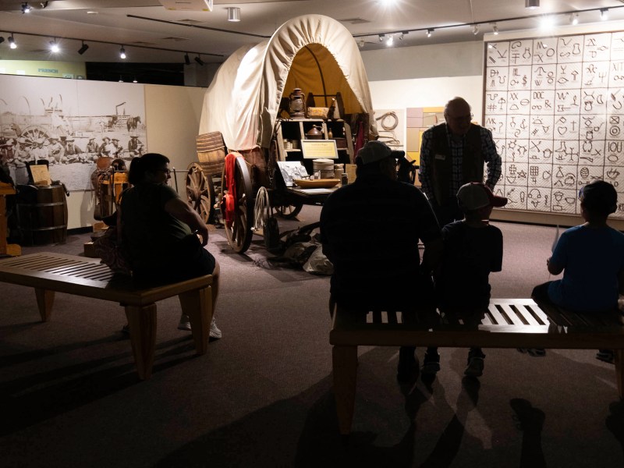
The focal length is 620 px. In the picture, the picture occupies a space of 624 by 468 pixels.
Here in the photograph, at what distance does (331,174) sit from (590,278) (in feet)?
12.8

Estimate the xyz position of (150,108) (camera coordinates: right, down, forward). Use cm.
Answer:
(-246, -191, 945)

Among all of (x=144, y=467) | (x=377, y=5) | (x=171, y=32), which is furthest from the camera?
(x=171, y=32)

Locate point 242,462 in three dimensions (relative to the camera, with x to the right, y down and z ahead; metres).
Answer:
(-0.29, 0.93, 2.54)

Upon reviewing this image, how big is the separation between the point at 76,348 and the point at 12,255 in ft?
11.9

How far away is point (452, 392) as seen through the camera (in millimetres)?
3178

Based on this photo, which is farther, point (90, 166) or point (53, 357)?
point (90, 166)

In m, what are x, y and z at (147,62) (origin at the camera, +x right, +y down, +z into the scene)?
(-3.67, -3.83, 13.86)

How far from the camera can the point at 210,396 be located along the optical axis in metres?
3.18

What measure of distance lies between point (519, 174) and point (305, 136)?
3.61 meters

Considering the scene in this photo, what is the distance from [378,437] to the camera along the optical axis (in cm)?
272

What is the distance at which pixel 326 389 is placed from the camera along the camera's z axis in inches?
128

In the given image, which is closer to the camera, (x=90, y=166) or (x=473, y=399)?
(x=473, y=399)

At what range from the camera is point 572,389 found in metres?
3.22

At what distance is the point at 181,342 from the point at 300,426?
1.46 meters

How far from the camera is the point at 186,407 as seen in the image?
10.0ft

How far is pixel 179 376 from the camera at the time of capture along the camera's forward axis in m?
3.47

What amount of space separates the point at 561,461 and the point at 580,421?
422 millimetres

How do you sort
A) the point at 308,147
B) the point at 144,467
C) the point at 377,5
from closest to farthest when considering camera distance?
the point at 144,467 < the point at 308,147 < the point at 377,5

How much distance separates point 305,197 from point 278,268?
77 cm

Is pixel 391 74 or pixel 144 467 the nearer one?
pixel 144 467

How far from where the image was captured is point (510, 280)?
569 centimetres

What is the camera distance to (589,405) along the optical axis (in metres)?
3.02
